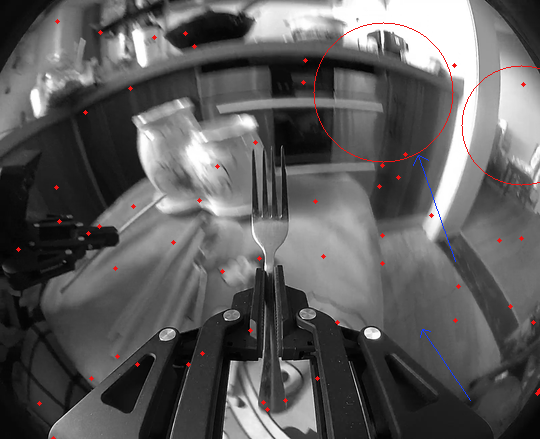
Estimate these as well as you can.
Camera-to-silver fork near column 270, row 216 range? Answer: 138 mm
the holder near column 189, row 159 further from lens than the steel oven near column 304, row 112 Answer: No
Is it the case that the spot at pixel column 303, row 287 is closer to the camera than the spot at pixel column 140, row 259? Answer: Yes
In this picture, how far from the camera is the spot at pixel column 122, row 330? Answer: 143 mm
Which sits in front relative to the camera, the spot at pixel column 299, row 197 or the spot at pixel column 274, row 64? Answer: The spot at pixel column 299, row 197
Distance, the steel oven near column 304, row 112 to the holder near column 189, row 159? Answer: 452 mm
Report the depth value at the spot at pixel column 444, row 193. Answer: 753 mm
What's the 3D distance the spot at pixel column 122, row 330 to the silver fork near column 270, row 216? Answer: 180 mm
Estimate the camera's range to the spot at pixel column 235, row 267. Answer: 211 mm
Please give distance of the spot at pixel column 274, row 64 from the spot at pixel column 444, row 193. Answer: 942 mm
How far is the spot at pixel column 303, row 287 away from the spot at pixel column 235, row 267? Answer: 74 mm
